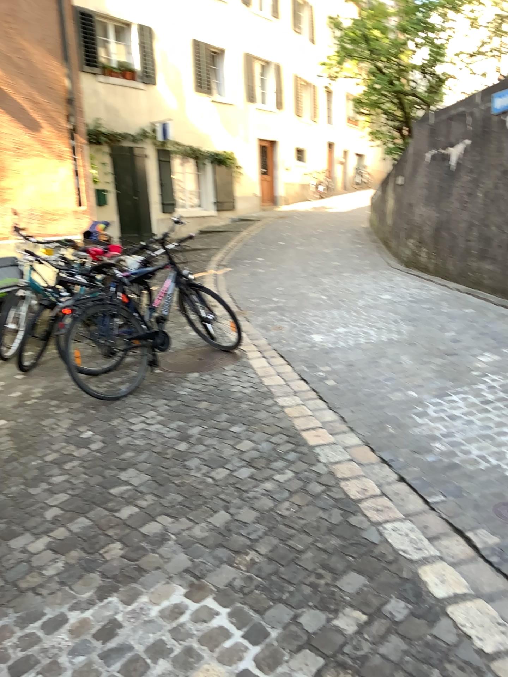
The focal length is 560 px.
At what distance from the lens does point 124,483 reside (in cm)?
285

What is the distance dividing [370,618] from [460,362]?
2.86 meters

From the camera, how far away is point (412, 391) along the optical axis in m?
3.78

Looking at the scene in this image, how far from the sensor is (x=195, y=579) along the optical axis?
2.09 meters

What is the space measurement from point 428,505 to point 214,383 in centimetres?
208

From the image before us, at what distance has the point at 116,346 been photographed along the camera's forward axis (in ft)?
13.6

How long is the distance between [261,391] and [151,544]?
5.73ft

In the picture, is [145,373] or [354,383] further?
[145,373]

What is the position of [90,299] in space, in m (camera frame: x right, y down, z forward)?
(-1.21, -0.28, 4.14)

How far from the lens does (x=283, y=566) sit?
2.10m

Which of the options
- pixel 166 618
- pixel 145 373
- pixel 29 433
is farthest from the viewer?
pixel 145 373

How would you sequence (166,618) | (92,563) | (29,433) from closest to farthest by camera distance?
(166,618) < (92,563) < (29,433)

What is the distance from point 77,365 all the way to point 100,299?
529 mm

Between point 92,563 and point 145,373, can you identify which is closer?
point 92,563

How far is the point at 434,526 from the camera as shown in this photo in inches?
90.2

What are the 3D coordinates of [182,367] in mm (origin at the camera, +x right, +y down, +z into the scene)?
(-592, 254, 4605)

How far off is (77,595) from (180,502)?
0.64 metres

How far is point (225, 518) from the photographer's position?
8.03 ft

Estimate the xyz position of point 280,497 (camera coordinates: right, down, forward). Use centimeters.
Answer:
(12, 73, 256)

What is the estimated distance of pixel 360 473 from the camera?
271 centimetres

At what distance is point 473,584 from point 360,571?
39 centimetres

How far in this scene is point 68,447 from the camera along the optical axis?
338cm
